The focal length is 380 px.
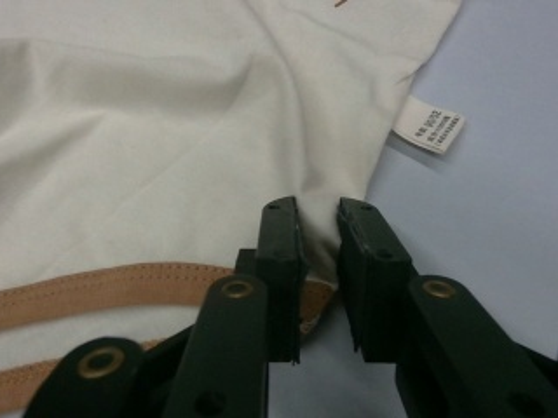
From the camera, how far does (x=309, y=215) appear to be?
106 mm

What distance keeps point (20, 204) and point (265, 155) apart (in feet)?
0.287

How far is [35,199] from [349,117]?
11.1 centimetres

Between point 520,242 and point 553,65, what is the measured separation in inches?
2.90

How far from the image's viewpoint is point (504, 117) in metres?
0.129

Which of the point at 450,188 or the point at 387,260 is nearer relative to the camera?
the point at 387,260

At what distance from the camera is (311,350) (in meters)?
0.101

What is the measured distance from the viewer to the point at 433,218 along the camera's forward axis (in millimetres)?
117

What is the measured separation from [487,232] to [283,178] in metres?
0.064

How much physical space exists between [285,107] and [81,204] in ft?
0.249

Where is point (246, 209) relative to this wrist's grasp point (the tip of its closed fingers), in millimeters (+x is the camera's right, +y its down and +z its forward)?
(-20, -6, 2)

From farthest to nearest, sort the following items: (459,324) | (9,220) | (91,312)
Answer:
1. (9,220)
2. (91,312)
3. (459,324)

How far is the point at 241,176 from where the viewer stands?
12.0cm

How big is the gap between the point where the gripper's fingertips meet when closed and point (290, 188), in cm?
1.5

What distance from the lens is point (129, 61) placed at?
13.8cm

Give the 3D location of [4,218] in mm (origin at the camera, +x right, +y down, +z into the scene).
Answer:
(-94, 3, 130)

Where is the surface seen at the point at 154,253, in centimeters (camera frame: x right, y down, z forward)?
(-3.6, 1.3, 11.1)

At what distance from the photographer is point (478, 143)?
0.414 ft

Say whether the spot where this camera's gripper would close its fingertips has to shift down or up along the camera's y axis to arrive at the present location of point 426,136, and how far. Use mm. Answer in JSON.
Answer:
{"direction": "up", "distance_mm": 31}

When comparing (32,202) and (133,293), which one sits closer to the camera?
(133,293)

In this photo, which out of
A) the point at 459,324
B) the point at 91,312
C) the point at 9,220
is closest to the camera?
the point at 459,324

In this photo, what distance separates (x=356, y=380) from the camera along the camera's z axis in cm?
10.5

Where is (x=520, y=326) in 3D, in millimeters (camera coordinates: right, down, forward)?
(67, 33, 104)

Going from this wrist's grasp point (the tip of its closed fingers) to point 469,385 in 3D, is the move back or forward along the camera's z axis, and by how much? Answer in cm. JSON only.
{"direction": "back", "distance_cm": 6.3}

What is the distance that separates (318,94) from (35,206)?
0.341 ft

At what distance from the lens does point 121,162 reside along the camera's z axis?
134mm

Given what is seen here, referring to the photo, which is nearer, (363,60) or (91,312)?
(91,312)
